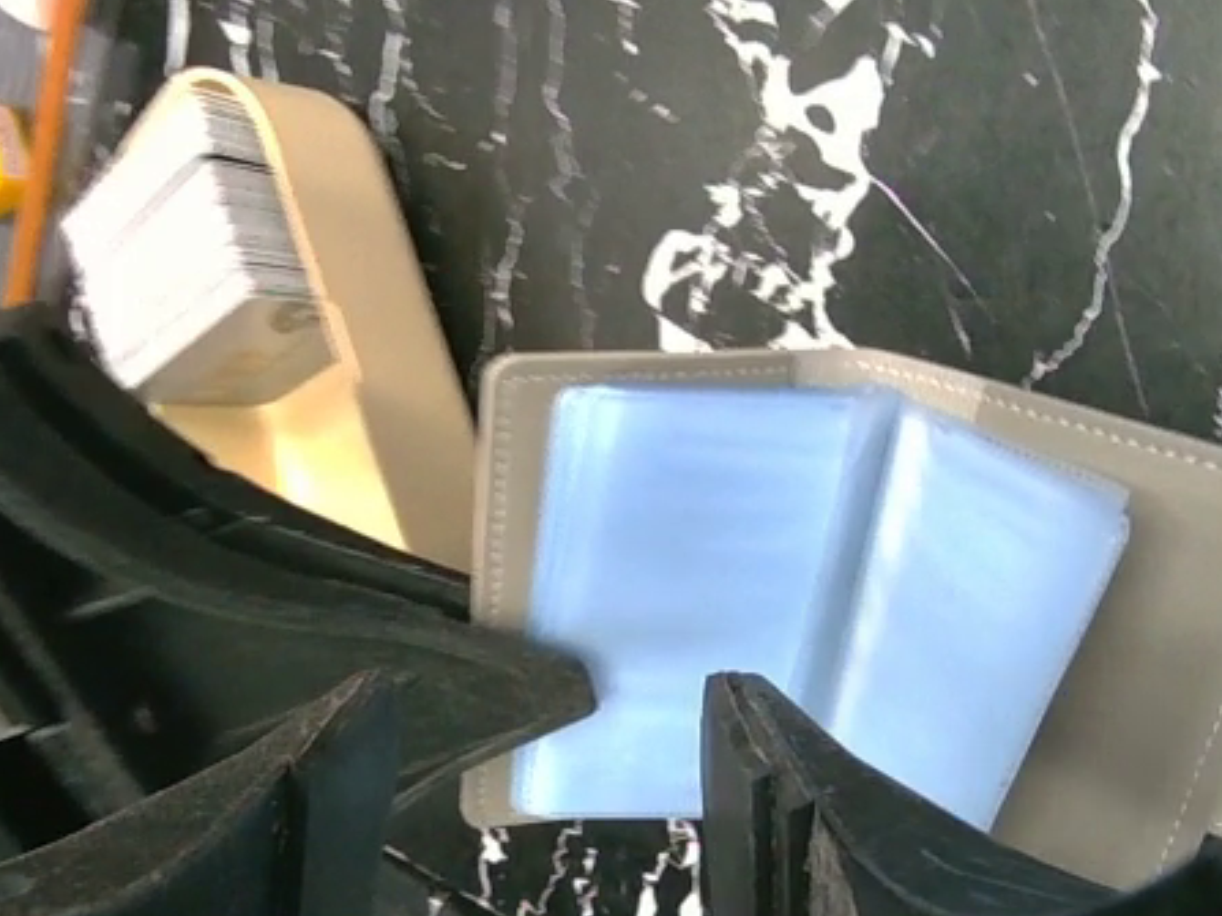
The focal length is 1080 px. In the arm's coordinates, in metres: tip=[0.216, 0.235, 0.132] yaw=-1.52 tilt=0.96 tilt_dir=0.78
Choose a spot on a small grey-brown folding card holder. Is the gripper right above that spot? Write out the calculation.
Small grey-brown folding card holder: pixel (1209, 632)
Where the gripper would land: (810, 600)
Offset right in the image ≈ 0.065 m
Offset up in the image ≈ 0.005 m (as if seen from straight overhead; perspective puts the point's pixel below the landing spot)
Image right, in the arm's axes = (cos(yaw), sin(yaw)) = (cos(-1.52), sin(-1.52)) = (0.051, -0.999)
Image up, in the arm's axes = (-sin(yaw), cos(yaw)) = (0.999, 0.051)
Move = offset right × image right + offset up × image up = 0.065 × (0.051, -0.999) + 0.005 × (0.999, 0.051) = (0.008, -0.065) m
Goal = tip + move = (0.216, 0.235) + (0.008, -0.065) = (0.224, 0.170) m
Length of the move = √(0.008² + (-0.065)²) = 0.065 m
Lined up (within 0.02 m)? 0.065 ≥ 0.02, so no
